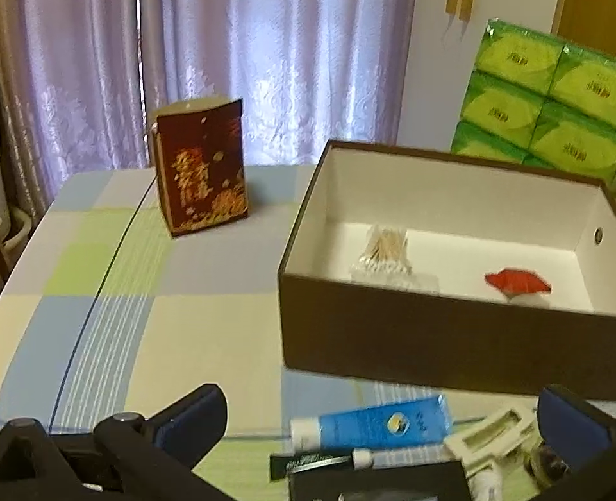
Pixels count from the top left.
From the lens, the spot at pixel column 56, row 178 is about 155.8 cm away.
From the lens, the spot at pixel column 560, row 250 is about 57.2 cm away.
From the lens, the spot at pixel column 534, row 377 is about 38.4 cm away.
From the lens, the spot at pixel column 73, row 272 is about 53.7 cm away.
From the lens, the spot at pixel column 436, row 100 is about 117.9 cm away.
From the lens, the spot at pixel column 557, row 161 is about 56.4 cm away.
